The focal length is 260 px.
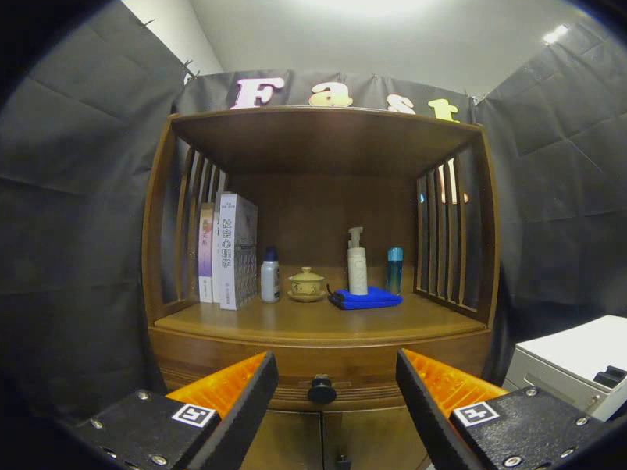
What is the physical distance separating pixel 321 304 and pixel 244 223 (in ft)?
0.832

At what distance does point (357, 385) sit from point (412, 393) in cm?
25.6

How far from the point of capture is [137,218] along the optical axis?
2.750 feet

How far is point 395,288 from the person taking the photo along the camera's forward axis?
0.571 metres

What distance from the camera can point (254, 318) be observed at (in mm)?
408

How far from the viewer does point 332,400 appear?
0.254m

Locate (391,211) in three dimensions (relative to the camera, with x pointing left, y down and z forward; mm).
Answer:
(-213, -74, 677)

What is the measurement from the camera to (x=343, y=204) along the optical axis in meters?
0.681

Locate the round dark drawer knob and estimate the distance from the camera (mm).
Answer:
(322,389), 257 mm

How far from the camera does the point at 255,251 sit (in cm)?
61.8

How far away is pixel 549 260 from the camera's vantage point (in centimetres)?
69.4

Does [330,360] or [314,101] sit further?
[314,101]

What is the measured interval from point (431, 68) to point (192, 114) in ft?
6.468

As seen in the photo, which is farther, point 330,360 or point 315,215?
point 315,215

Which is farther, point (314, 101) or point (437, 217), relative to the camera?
point (314, 101)

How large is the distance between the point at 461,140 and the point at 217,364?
59.9 centimetres

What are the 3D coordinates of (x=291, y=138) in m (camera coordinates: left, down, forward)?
(0.044, -0.210, 0.455)

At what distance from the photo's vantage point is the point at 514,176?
0.927 m
